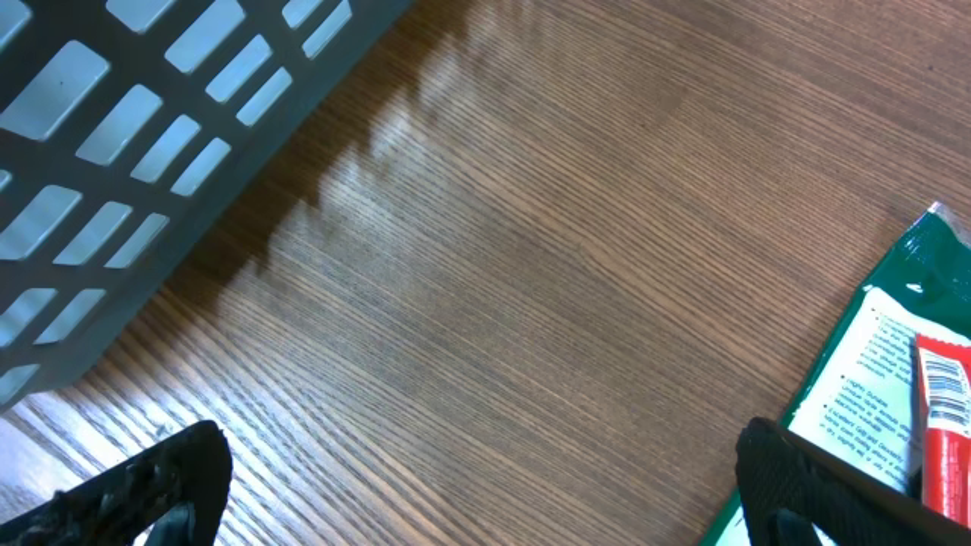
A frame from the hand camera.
How far does the hand need to go straight ahead to be even with the red tissue packet at pixel x=942, y=357? Measure in m. No need to be exact. Just the number.
Answer: 0.10
left or right for the red tissue packet at pixel x=942, y=357
Answer: right
